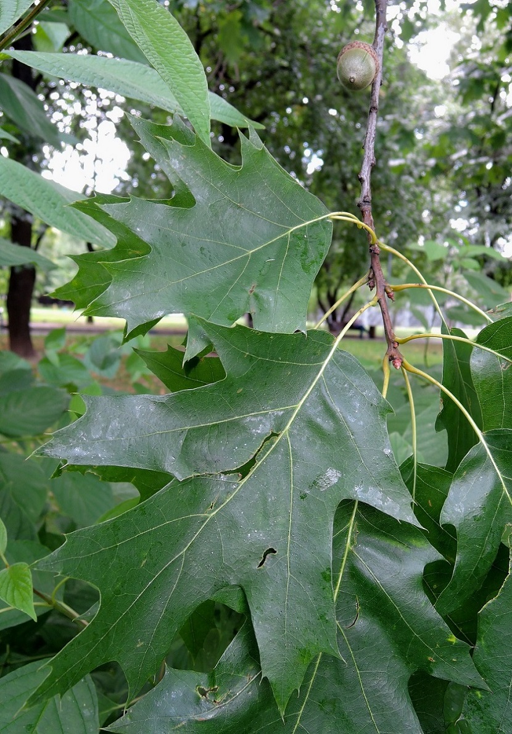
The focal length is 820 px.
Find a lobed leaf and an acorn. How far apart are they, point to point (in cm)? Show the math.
Lobed leaf: pixel (229, 512), depth ≈ 27.5 cm
Acorn: pixel (357, 65), depth ≈ 35.0 cm
Gap in the image plane ≈ 18.6 cm
Depth gap = 35.0 − 27.5 = 7.5 cm
Straight-line distance = √(gap in the image plane² + depth gap²) = √(18.6² + 7.5²) = 20.1 cm
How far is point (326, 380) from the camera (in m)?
0.29
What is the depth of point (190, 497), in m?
0.27
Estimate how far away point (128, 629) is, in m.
0.27
